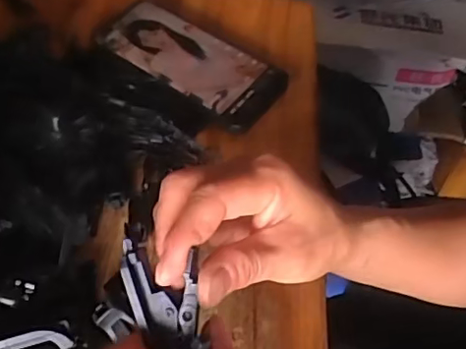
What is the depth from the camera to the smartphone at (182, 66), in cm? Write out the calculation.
Edges: (123, 13), (269, 108)
True size parallel to the image plane ≈ 14.9 cm
Size in pixels = √((269 - 123)² + (108 - 13)²) = 174 px
Focal length ≈ 550 px
Depth = focal length · true size / size in pixels = 550 · 14.9 / 174 = 47.1 cm
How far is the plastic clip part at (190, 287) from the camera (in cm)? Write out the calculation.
Edges: (192, 249), (192, 336)
True size parallel to the image plane ≈ 3.7 cm
Size in pixels = 336 - 249 = 87 px
Depth = focal length · true size / size in pixels = 550 · 3.7 / 87 = 23.4 cm
